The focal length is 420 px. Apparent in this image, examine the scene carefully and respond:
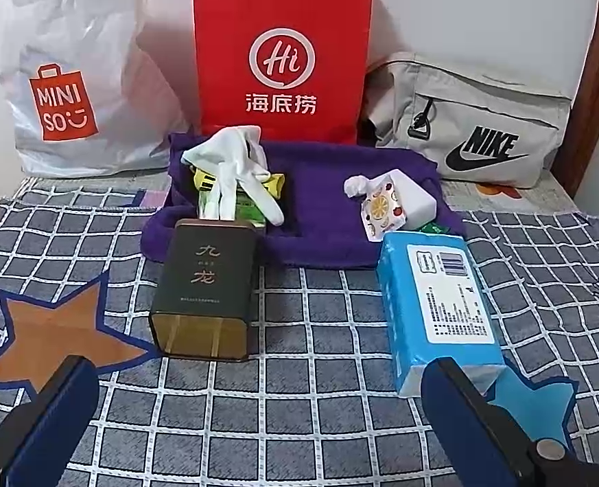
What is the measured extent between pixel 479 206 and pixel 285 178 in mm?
286

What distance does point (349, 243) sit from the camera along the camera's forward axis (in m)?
0.433

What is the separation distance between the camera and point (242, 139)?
0.467 meters

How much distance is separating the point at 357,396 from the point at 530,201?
0.464m

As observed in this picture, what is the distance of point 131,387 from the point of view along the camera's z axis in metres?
0.321

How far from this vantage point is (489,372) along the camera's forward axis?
12.42 inches

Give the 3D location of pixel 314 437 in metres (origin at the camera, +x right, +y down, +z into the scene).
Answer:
(0.014, 0.152, 0.307)

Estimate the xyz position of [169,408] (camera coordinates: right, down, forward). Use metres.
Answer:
(-0.103, 0.134, 0.311)

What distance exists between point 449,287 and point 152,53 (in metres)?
0.553

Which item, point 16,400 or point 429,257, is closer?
point 16,400

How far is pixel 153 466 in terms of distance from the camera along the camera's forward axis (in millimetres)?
270

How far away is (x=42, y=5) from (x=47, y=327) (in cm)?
35.6

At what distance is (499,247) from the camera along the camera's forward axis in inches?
19.54

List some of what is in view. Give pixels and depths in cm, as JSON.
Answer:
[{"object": "white MINISO bag", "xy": [75, 63], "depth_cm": 40.5}, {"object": "purple tray", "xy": [329, 207], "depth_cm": 52.9}, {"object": "grey Nike pouch", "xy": [470, 128], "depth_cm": 56.7}, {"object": "red paper bag", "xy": [281, 49], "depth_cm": 50.5}, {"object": "blue tissue pack", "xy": [442, 310], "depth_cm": 34.5}, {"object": "small white packet", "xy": [394, 204], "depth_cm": 46.9}]

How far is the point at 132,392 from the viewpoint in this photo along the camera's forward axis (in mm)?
315

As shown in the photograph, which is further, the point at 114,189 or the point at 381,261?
the point at 114,189

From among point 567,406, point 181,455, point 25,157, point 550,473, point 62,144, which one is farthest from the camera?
point 25,157

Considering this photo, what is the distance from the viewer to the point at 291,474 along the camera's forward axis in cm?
28.1
